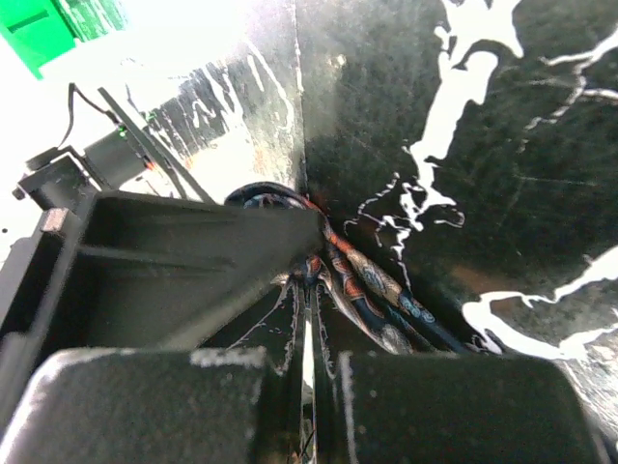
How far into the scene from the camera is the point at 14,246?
12.4 centimetres

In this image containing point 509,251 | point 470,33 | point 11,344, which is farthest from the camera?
point 11,344

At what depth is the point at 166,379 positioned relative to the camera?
0.03 m

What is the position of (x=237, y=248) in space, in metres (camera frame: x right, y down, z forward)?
(-0.026, 0.004, 0.132)

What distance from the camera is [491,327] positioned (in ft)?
0.32

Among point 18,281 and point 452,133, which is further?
point 18,281

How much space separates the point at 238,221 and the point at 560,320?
3.97 inches

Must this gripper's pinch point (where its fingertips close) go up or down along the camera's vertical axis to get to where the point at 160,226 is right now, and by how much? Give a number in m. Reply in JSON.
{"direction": "up", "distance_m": 0.023}

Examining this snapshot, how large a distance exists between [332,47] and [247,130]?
80 millimetres

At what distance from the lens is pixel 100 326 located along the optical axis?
0.397 ft

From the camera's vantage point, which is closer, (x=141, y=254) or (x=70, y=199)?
(x=141, y=254)

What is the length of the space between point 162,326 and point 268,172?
0.08 meters

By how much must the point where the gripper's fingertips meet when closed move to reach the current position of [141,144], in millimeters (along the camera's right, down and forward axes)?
(-201, -127, 295)

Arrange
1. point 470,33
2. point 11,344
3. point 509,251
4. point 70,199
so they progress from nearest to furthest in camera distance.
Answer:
1. point 470,33
2. point 509,251
3. point 11,344
4. point 70,199

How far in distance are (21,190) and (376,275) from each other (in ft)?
1.40

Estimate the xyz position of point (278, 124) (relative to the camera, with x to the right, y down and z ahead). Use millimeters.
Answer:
(-11, -37, 126)

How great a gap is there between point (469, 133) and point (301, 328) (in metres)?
0.06

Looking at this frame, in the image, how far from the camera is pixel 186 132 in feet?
0.82

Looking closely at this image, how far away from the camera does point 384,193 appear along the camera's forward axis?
0.324ft

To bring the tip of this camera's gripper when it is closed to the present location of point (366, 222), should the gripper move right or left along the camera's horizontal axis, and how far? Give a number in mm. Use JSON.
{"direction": "right", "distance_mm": 18}

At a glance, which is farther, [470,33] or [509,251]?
[509,251]

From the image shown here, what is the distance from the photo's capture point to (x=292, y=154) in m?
0.13

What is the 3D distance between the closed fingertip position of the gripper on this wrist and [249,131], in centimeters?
6.6

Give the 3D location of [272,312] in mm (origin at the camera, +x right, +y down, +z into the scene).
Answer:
(-11, 21, 106)

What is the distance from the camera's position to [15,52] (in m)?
0.39

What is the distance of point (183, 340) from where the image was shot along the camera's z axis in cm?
11.4

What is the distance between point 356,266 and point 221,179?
0.481ft
